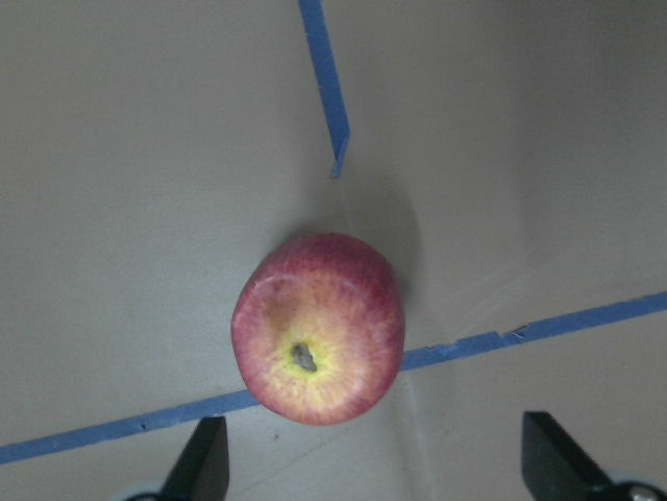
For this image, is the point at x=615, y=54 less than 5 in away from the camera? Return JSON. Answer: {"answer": false}
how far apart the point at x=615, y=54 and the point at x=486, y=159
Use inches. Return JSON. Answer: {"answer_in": 2.9}
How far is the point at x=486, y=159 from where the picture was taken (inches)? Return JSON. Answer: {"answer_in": 9.1}
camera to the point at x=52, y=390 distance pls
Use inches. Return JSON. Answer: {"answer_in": 10.0}
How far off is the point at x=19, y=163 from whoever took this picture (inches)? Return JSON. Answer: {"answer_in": 9.1}
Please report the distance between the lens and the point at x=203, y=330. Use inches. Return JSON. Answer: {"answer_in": 9.7}
